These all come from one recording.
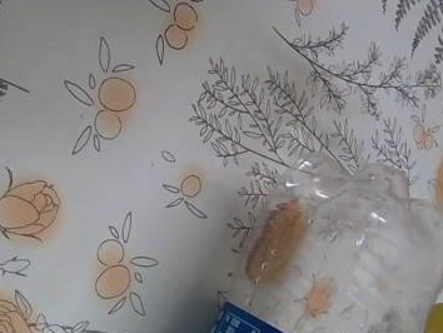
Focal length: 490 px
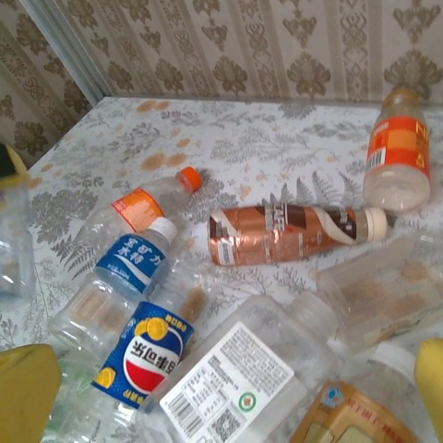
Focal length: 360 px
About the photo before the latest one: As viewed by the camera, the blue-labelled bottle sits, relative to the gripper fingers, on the right.
